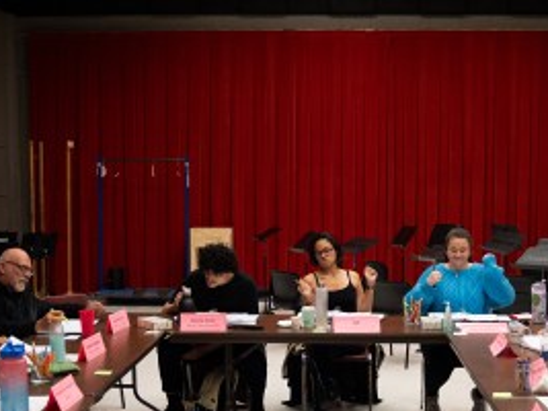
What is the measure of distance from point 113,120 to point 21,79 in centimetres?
120

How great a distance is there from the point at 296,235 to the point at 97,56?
3.07m

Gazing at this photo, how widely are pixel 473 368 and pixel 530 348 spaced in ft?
1.60

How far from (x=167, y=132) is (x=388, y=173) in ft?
8.62

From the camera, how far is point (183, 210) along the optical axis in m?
11.9

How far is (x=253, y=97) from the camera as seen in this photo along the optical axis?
467 inches

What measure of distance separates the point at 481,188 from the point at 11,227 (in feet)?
17.9

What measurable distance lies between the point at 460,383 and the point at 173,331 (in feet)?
8.28

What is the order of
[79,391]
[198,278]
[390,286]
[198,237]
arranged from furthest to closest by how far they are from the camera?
[198,237]
[390,286]
[198,278]
[79,391]

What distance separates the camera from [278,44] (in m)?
11.8

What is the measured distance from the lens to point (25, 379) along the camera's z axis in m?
3.59

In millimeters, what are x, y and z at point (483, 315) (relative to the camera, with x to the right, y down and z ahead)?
(1293, 676, 6136)

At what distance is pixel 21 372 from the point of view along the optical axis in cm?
355

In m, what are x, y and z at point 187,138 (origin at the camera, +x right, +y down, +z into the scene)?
(-1.00, -0.77, 11.95)

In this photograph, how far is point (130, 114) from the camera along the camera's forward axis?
12.0 meters

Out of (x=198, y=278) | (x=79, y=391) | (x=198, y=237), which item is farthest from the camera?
(x=198, y=237)

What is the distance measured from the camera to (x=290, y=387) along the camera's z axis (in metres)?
6.70

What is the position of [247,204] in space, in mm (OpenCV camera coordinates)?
(-308, -7, 11929)

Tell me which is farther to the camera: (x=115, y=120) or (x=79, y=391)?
(x=115, y=120)

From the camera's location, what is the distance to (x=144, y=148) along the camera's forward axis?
1197 centimetres

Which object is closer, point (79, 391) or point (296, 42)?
point (79, 391)

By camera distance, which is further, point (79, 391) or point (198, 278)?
point (198, 278)

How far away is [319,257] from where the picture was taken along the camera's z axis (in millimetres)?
6373
